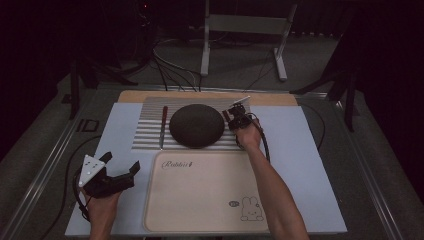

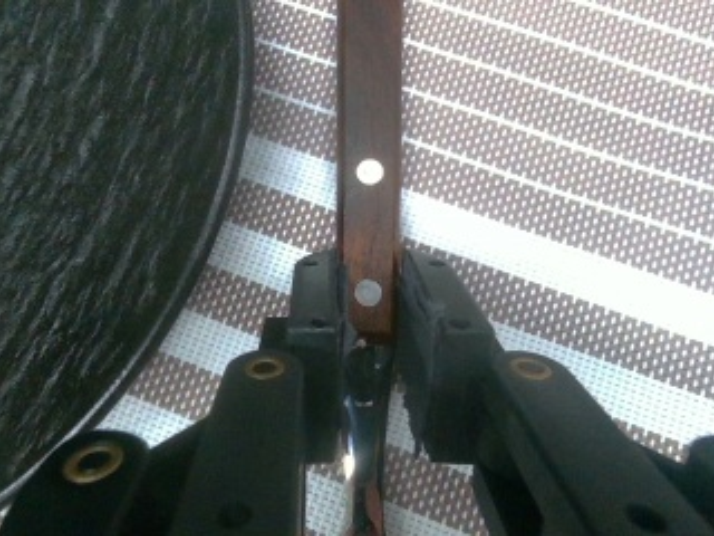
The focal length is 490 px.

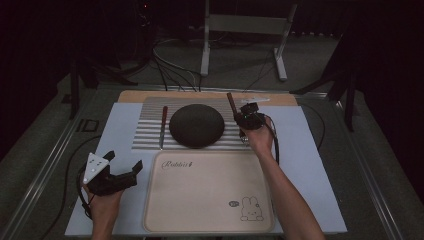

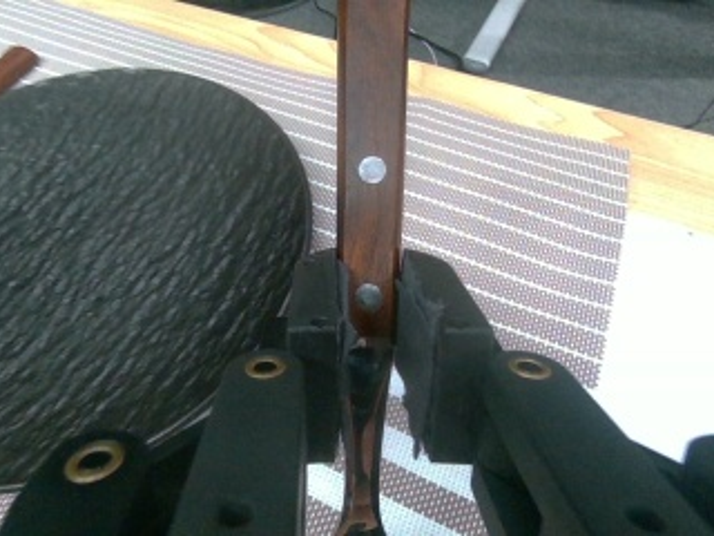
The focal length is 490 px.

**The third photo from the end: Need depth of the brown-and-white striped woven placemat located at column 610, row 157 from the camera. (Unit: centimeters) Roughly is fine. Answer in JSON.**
{"value_cm": 12}

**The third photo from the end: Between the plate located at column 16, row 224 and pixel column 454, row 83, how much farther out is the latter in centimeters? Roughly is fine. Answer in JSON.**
{"value_cm": 2}

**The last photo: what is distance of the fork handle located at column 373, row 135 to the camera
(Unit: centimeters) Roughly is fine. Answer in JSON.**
{"value_cm": 9}

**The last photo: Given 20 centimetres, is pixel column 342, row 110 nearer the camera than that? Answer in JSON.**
{"value": true}

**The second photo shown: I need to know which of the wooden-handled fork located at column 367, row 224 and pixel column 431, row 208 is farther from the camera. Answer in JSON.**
{"value": "pixel column 431, row 208"}

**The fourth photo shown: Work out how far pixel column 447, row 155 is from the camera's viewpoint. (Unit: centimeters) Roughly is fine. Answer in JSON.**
{"value_cm": 26}

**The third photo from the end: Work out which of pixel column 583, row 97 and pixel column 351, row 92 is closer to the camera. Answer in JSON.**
{"value": "pixel column 351, row 92"}

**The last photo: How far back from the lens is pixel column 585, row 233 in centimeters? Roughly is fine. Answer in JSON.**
{"value_cm": 23}

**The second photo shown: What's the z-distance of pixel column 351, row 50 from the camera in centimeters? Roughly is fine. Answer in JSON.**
{"value_cm": 9}

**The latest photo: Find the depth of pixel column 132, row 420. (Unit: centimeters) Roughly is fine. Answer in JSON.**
{"value_cm": 16}

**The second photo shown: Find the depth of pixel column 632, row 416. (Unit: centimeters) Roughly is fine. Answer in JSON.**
{"value_cm": 11}

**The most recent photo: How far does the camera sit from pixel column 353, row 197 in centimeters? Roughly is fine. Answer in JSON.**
{"value_cm": 9}

